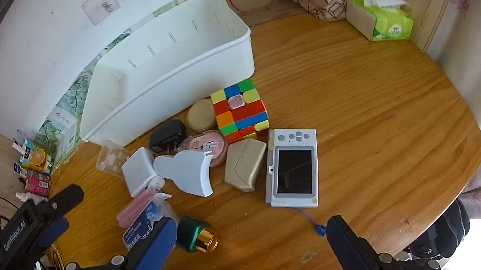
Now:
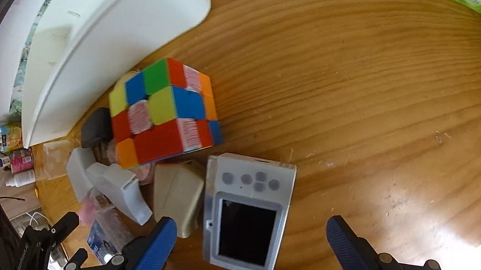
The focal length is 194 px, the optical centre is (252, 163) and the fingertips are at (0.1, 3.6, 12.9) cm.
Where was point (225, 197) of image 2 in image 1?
[280, 148]
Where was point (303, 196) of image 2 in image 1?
[322, 154]
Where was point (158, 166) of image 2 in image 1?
[230, 145]
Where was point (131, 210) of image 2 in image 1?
[201, 181]
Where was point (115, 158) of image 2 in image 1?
[188, 149]
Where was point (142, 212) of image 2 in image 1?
[207, 185]
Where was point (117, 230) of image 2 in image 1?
[170, 212]
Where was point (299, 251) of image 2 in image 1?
[330, 192]
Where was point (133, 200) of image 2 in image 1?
[204, 172]
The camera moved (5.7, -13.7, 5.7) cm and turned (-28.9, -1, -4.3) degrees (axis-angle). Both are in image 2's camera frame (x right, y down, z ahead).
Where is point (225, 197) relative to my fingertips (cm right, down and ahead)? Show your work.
In image 1: (280, 148)
Lens distortion: small
With the camera's turn undone = (280, 148) rotated by (28.9, 1, 4.3) degrees = (295, 38)
Disparity in y = 38 - 197 = -159 px
Pixels from centre = 38 - 163 = -125 px
Depth = (focal length * move down - pixels from centre * move ahead) / disparity = (194 * (-13.7) - (-125) * 5.7) / (-159) = (-2657.8 - (-712.5)) / (-159) = -1945.3 / (-159) = 12.2 cm
Right of the camera = (x - centre x) * depth / focal length = (225 - 252) * 12.2 / 194 = -1.7 cm
Down from the camera = (y - centre y) * depth / focal length = (197 - 163) * 12.2 / 194 = 2.1 cm
Offset = (right, down, depth) - fingertips = (-1.7, 2.1, 12.2) - (0.1, 3.6, 12.9) = (-1.8, -1.5, -0.7) cm
Between the fingers? maybe
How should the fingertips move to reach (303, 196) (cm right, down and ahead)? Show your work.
In image 1: (322, 154)
Lens distortion: small
With the camera's turn undone = (322, 154) rotated by (28.9, 1, 4.3) degrees = (342, 50)
Disparity in y = 50 - 196 = -146 px
Pixels from centre = 50 - 163 = -113 px
Depth = (focal length * move down - pixels from centre * move ahead) / disparity = (194 * (-13.7) - (-113) * 5.7) / (-146) = (-2657.8 - (-644.1)) / (-146) = -2013.7 / (-146) = 13.8 cm
Right of the camera = (x - centre x) * depth / focal length = (303 - 252) * 13.8 / 194 = 3.6 cm
Down from the camera = (y - centre y) * depth / focal length = (196 - 163) * 13.8 / 194 = 2.3 cm
Offset = (right, down, depth) - fingertips = (3.6, 2.3, 13.8) - (0.1, 3.6, 12.9) = (3.5, -1.3, 0.9) cm
Between the fingers? maybe
